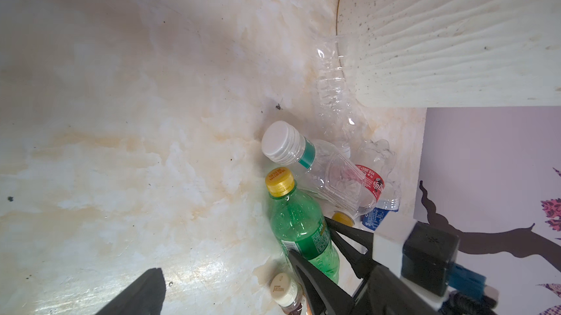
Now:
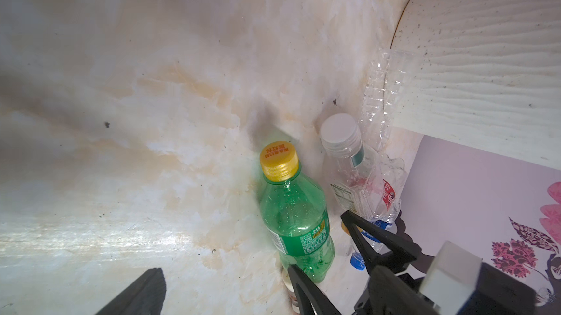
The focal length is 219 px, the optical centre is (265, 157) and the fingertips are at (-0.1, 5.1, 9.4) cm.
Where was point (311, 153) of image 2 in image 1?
[265, 163]
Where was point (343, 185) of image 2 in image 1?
[307, 187]
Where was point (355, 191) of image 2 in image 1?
[321, 190]
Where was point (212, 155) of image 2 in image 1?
[138, 196]
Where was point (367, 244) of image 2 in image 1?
[349, 245]
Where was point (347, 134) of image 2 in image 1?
[282, 141]
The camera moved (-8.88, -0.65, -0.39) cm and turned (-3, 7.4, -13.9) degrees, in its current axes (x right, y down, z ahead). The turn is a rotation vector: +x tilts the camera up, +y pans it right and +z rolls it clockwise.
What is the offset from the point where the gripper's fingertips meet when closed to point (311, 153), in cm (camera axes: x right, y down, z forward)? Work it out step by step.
Match in image 1: (265, 163)
Lens distortion: small
Without the rotation = (265, 163) rotated by (3, -7.4, 13.9) degrees = (237, 148)
Disparity in x = 237 - 311 = -74 px
Pixels from centre = 237 - 265 = -28 px
Depth = (focal length * move right - pixels from centre * move ahead) / disparity = (219 * (-8.88) - (-28) * (-0.39)) / (-74) = (-1944.72 - 10.92) / (-74) = -1955.64 / (-74) = 26.4 cm
Right of the camera = (x - centre x) * depth / focal length = (311 - 265) * 26.4 / 219 = 5.5 cm
Down from the camera = (y - centre y) * depth / focal length = (153 - 157) * 26.4 / 219 = -0.5 cm
From the fingertips = (right, down, depth) - fingertips = (5.5, -0.5, 26.4) - (-0.1, 5.1, 9.4) = (5.6, -5.6, 17.0) cm
Between the fingers? no
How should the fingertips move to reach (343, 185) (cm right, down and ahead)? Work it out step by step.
Match in image 1: (307, 187)
Lens distortion: small
Without the rotation = (307, 187) rotated by (3, -7.4, 13.9) degrees = (271, 181)
Disparity in x = 271 - 343 = -72 px
Pixels from centre = 271 - 265 = 6 px
Depth = (focal length * move right - pixels from centre * move ahead) / disparity = (219 * (-8.88) - 6 * (-0.39)) / (-72) = (-1944.72 - (-2.34)) / (-72) = -1942.38 / (-72) = 27.0 cm
Right of the camera ~ 9.6 cm
Down from the camera ~ 3.2 cm
From the fingertips = (right, down, depth) - fingertips = (9.6, 3.2, 27.0) - (-0.1, 5.1, 9.4) = (9.7, -1.9, 17.6) cm
Between the fingers? no
